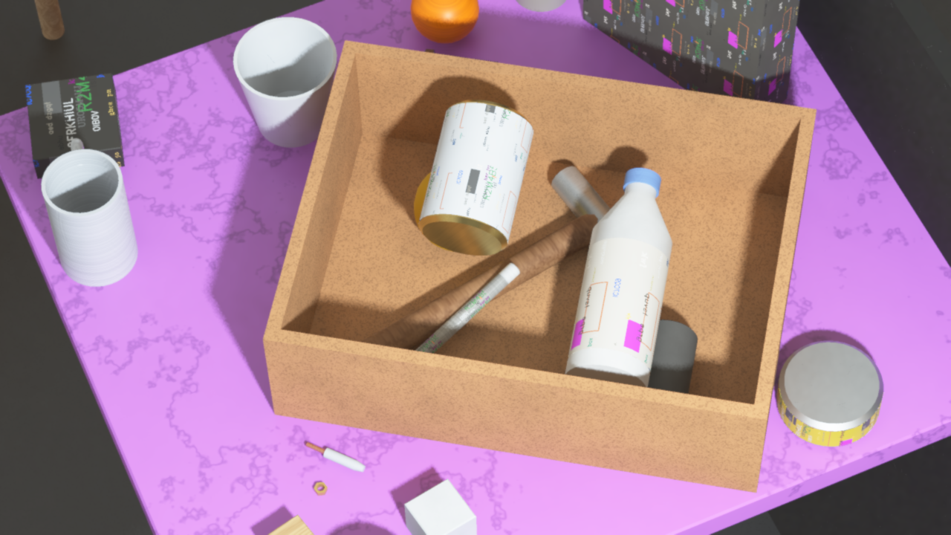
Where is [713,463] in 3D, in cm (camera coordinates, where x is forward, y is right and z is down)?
(224.6, 19.0, 15.6)

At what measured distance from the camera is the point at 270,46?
8.033 ft

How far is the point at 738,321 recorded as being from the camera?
92.83 inches

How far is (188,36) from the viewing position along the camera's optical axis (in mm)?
3558

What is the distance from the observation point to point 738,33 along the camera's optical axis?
93.22 inches

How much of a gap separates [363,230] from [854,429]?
456 mm

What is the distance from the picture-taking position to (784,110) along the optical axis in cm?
233.0

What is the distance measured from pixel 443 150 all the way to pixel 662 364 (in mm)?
249

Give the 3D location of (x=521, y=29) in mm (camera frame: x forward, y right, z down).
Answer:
(2531, 42, -214)

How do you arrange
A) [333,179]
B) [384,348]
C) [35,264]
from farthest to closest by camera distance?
1. [35,264]
2. [333,179]
3. [384,348]

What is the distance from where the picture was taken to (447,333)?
7.641 ft

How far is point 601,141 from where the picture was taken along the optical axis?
7.903 ft

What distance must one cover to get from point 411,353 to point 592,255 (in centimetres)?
18.3

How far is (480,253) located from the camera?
230.9cm

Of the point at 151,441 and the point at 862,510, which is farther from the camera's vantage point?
the point at 862,510

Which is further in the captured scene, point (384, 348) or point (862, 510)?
point (862, 510)

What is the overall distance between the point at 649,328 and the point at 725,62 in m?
0.284
